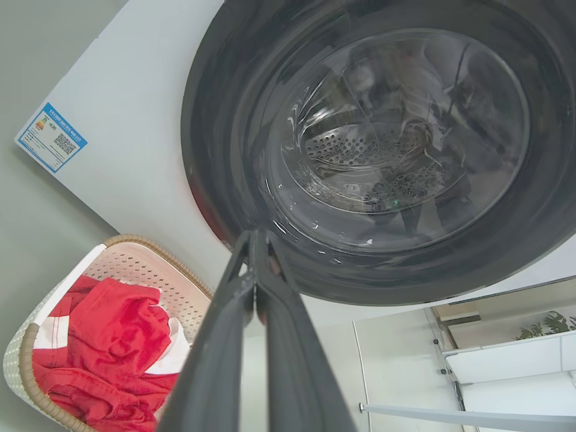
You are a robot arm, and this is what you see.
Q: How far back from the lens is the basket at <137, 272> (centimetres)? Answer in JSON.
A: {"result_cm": 44.5}
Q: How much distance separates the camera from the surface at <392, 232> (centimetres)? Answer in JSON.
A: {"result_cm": 47.5}
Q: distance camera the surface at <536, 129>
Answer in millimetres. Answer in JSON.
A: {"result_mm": 324}
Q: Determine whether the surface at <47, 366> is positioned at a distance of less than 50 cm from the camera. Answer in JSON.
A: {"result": true}
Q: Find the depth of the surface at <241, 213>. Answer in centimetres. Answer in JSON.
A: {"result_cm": 40.8}
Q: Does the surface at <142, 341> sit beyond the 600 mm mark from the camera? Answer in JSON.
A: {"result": false}
